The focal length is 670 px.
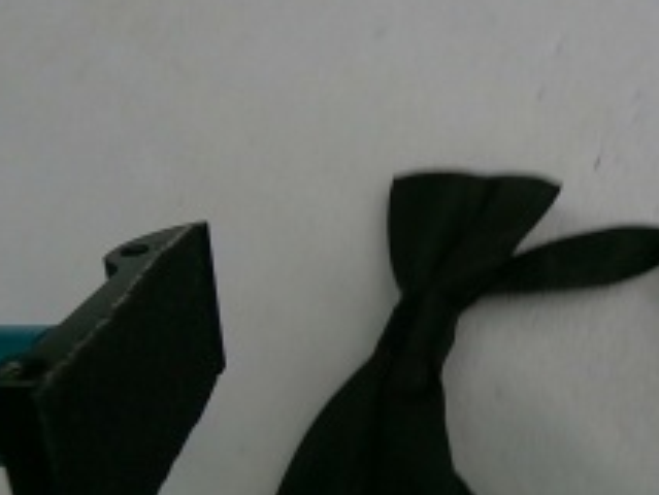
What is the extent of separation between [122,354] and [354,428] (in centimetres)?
8.5

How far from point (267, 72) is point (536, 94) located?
8.3 centimetres

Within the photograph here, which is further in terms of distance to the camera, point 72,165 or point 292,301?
point 72,165

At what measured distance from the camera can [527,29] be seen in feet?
0.665

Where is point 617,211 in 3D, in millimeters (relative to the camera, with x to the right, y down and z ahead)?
(78, -10, 172)

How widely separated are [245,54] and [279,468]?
0.125 m

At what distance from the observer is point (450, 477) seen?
0.472ft

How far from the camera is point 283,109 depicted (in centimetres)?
20.4

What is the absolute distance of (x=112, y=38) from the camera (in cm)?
22.6

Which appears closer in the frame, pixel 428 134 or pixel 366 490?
pixel 366 490

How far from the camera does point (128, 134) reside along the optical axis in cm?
20.9

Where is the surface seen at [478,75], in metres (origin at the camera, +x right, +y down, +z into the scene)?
(0.045, -0.052, 0.198)

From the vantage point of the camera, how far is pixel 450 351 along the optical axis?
158 mm

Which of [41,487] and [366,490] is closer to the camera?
[41,487]

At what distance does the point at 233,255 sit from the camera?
186 mm

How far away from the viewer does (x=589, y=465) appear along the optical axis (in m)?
0.148

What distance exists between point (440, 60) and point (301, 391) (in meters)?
0.107
